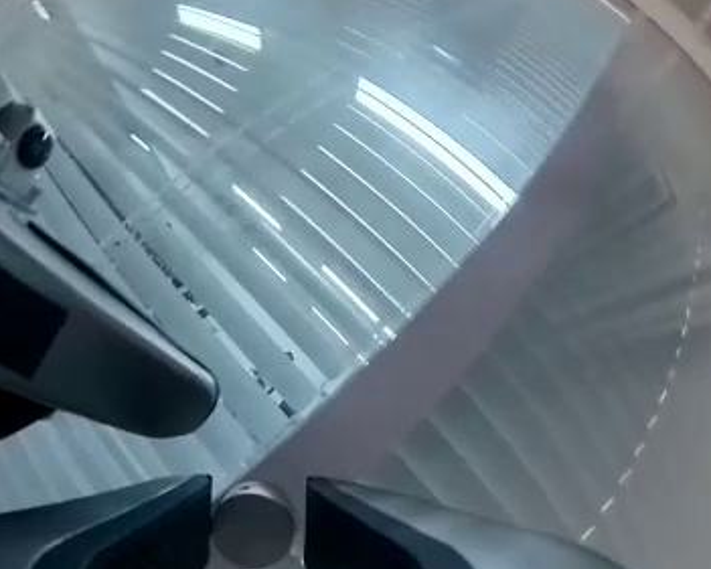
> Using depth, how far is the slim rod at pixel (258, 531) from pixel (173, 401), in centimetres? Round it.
7 centimetres
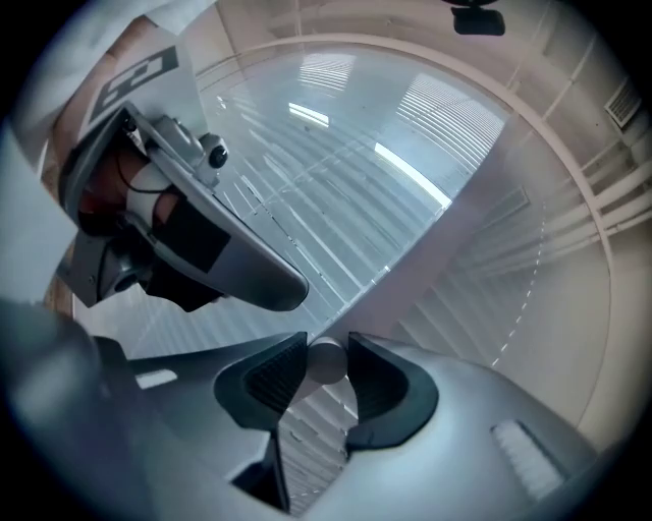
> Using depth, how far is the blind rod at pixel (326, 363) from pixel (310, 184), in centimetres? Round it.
20 centimetres
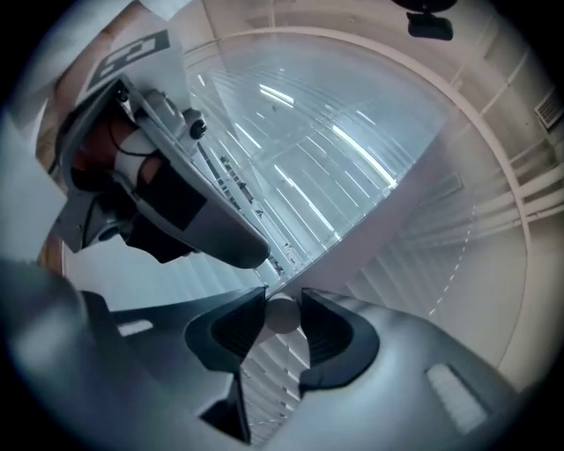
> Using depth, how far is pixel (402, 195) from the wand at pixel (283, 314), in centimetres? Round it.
19 centimetres
